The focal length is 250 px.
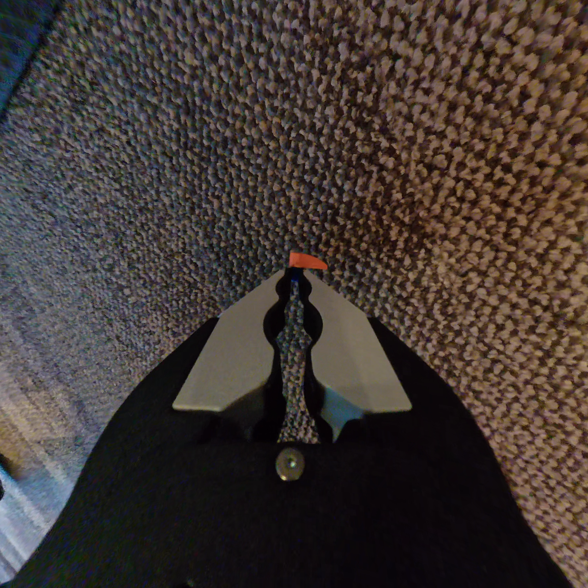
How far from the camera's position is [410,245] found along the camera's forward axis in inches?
5.42

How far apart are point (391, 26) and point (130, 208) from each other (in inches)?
7.97

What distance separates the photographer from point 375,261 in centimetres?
14.7

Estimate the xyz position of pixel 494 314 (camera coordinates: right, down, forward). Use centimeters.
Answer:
(10.9, 1.1, 13.4)

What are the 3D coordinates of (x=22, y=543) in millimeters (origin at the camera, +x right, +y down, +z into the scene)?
(-912, 837, 827)

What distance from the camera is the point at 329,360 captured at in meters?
0.08

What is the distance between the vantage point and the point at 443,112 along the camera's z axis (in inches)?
4.48

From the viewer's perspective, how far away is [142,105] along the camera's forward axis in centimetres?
16.5

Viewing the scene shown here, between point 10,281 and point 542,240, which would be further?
point 10,281

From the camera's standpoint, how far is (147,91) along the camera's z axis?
16.1 centimetres

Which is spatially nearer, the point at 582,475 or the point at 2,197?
the point at 582,475

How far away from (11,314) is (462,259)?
50.7 centimetres

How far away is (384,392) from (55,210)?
0.31 m

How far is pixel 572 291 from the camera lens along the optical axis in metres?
0.12

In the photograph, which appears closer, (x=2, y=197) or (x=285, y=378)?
(x=285, y=378)

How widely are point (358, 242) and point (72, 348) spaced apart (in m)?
0.36

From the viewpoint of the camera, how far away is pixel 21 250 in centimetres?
27.0
